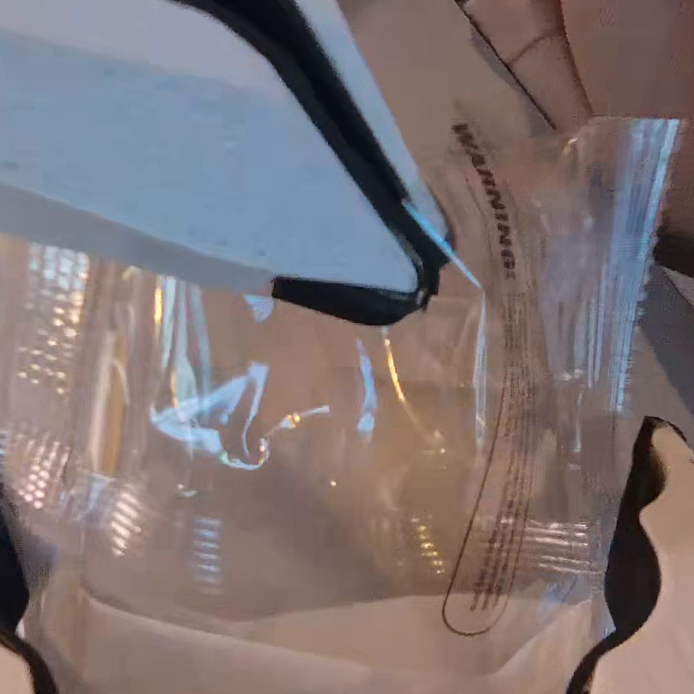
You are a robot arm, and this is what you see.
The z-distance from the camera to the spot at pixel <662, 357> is 7.3 inches.
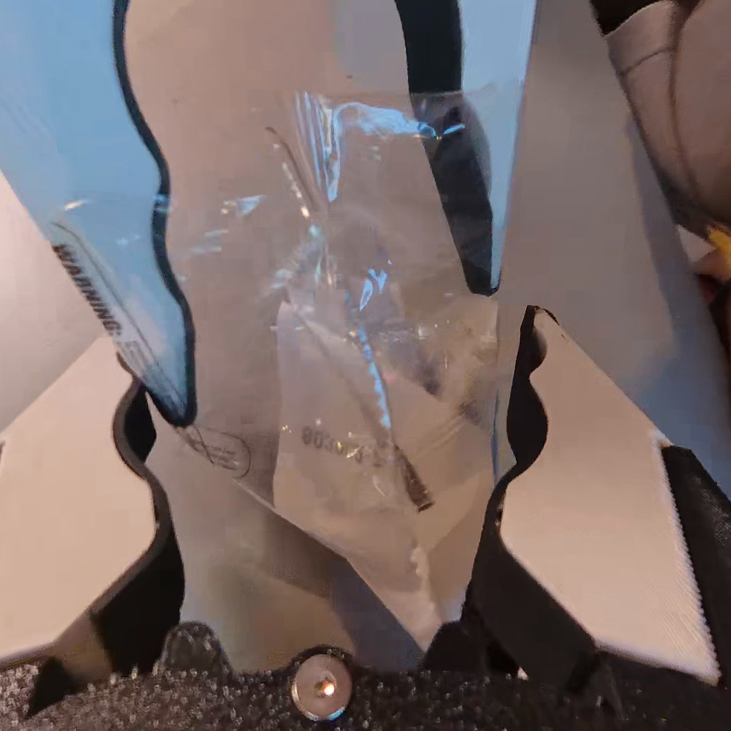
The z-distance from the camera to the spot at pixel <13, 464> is 3.2 inches.
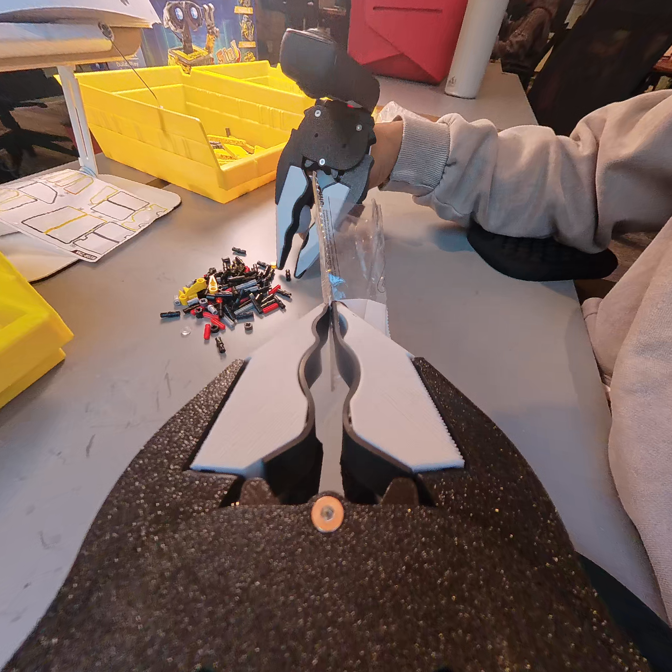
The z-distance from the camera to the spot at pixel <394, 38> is 31.7 inches.
